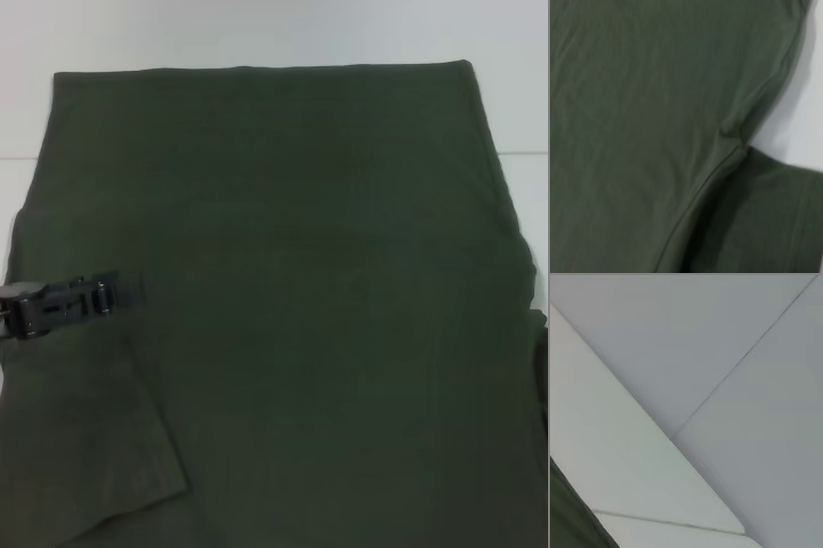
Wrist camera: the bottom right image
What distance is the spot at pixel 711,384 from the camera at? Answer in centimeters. About 106.3 cm
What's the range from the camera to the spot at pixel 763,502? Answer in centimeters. About 99.2 cm
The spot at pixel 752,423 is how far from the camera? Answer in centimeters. About 102.1 cm
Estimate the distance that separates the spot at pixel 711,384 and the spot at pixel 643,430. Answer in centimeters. About 12.6 cm
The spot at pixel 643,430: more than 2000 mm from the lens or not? No
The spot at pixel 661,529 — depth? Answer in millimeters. About 757 mm
